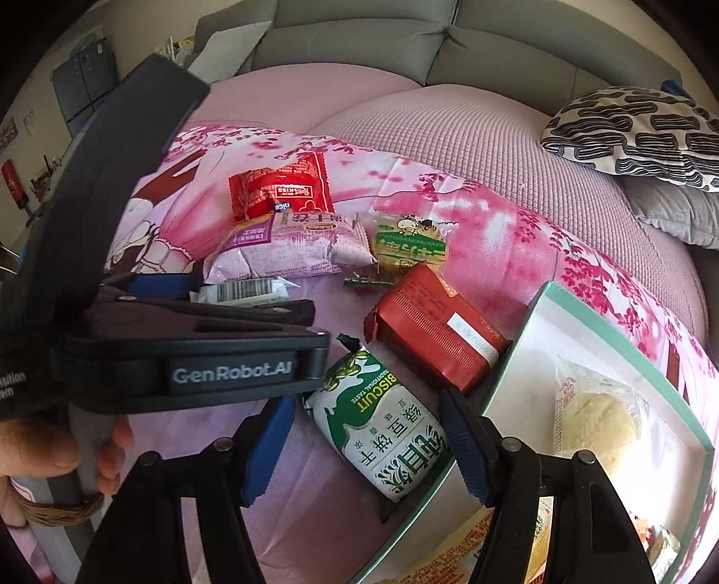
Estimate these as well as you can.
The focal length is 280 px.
The spot at pixel 206,426 appears at a camera distance of 0.129 metres.
From where the picture was taken, the spot at pixel 307,390 is about 0.085 metres away.
The spot at pixel 320,301 lies at roughly 0.168 metres from the camera.
The depth of the spot at pixel 457,258 is 0.185 metres.
Between the spot at pixel 407,205 and the spot at pixel 431,440, the greater distance from the camera belongs to the spot at pixel 407,205.
Measured from the camera, the spot at pixel 189,387 is 0.057 metres away.
